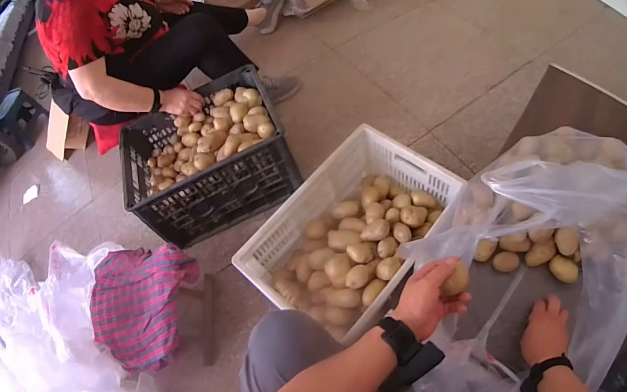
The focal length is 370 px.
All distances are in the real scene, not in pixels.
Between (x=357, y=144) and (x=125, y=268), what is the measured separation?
709mm

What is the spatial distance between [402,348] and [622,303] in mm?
447

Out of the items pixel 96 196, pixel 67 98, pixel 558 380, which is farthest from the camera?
pixel 96 196

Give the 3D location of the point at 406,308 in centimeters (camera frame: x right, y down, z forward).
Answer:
(12.9, 16.0, 49.5)

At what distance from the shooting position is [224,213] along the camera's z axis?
1135mm

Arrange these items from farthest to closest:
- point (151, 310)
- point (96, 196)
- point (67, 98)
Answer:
point (96, 196)
point (67, 98)
point (151, 310)

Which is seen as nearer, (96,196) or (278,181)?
(278,181)

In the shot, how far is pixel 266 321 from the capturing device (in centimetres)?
51.8

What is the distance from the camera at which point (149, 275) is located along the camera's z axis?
0.856 m

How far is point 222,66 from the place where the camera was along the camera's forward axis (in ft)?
3.743

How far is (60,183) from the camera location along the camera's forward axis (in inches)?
57.63

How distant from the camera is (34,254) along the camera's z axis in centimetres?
123.5

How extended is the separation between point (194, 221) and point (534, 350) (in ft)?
3.151

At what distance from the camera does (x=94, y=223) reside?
51.20 inches

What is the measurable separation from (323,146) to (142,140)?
64.3 centimetres

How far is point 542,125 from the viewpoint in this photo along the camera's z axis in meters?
0.821

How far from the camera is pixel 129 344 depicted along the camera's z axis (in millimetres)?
796

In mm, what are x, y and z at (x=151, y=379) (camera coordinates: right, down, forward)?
(-484, 546, 928)

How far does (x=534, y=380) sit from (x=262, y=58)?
1.576 meters

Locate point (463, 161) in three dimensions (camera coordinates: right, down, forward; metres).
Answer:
(0.490, -0.111, 1.147)

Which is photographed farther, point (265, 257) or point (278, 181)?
point (278, 181)

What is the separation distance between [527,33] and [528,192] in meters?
1.220
